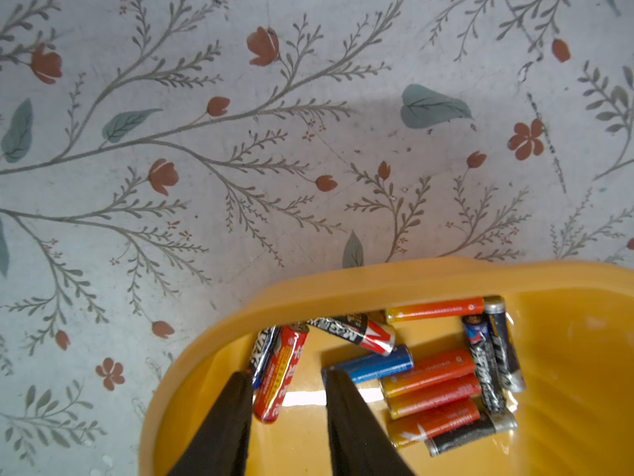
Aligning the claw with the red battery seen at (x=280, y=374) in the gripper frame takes 0.8 cm left and 2.7 cm down.
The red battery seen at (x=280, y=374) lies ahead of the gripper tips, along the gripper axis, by 2.4 cm.
